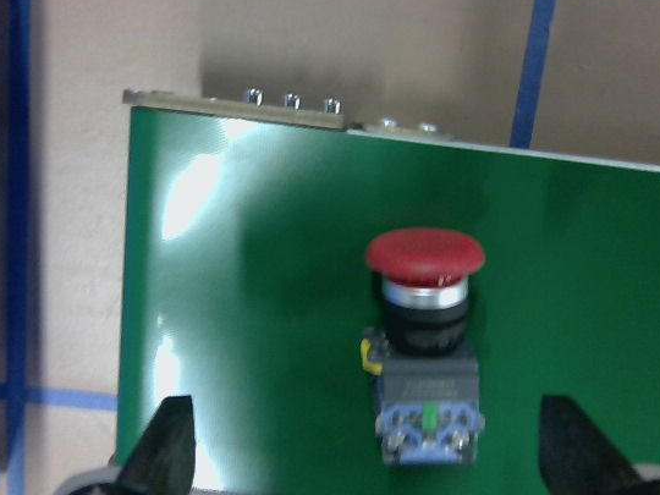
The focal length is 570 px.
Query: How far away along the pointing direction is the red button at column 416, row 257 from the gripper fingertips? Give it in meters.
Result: Something like 0.047 m.
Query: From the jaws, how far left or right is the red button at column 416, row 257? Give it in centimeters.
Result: Roughly 1.9 cm right for the red button at column 416, row 257.
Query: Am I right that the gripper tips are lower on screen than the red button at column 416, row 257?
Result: Yes.
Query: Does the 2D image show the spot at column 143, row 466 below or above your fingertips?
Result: The spot at column 143, row 466 appears below the fingertips in the 2D image.
